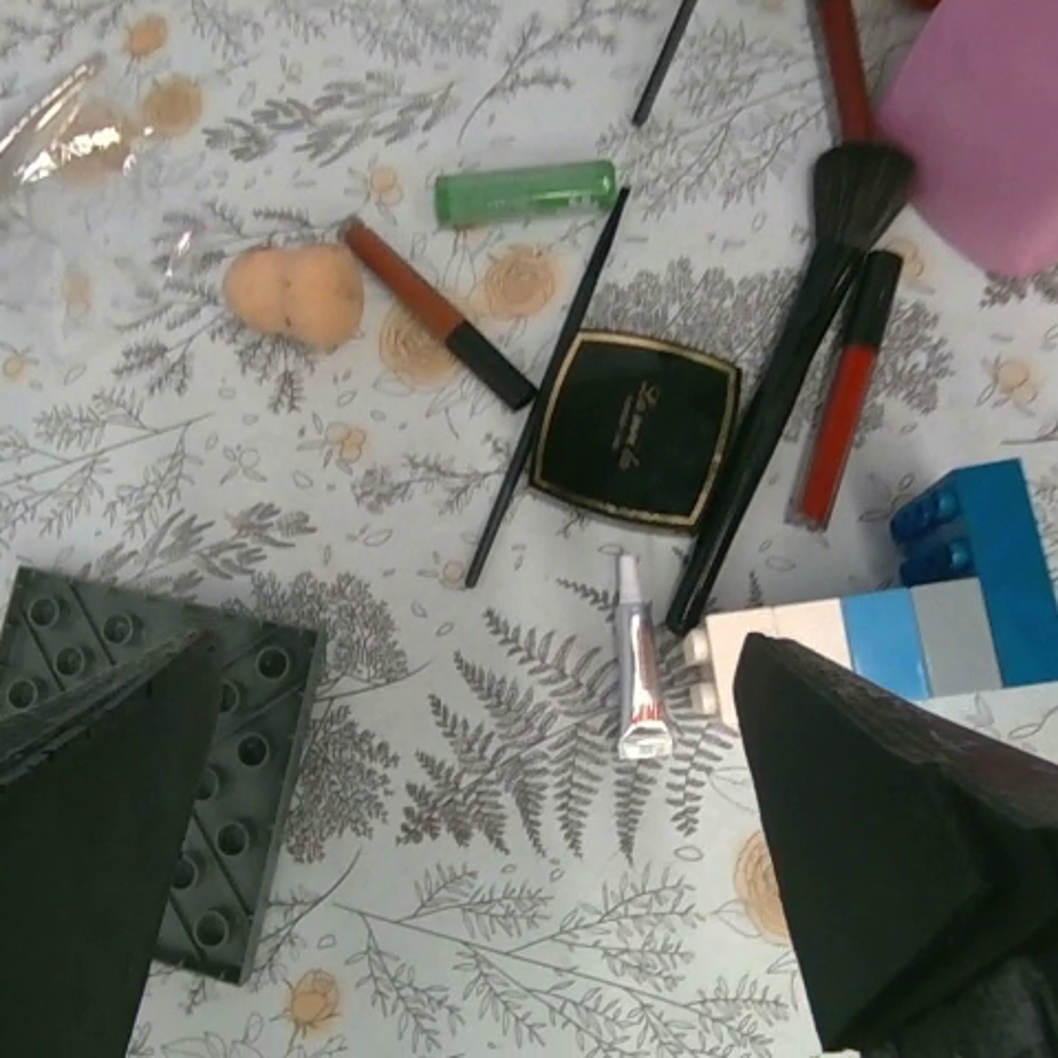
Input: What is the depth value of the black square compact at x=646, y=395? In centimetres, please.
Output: About 33.4 cm.
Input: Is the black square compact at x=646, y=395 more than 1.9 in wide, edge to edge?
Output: yes
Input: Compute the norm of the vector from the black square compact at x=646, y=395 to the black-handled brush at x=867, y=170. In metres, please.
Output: They're about 0.114 m apart.
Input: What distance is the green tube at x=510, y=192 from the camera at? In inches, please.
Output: That's 14.1 in.
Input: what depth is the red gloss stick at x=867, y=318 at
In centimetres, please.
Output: The depth is 33.4 cm.
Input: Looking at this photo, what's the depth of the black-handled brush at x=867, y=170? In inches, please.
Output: I'd say 13.2 in.
